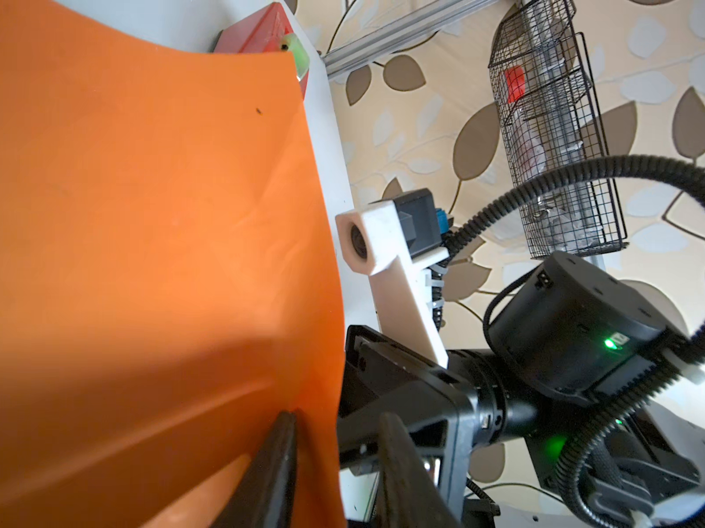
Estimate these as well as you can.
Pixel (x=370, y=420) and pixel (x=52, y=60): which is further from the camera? pixel (x=370, y=420)
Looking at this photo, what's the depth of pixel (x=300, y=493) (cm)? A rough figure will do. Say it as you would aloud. nine centimetres
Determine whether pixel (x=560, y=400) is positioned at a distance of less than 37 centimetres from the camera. yes
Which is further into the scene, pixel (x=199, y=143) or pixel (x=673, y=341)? pixel (x=673, y=341)
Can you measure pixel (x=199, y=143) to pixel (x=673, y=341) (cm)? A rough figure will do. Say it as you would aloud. twenty-two centimetres
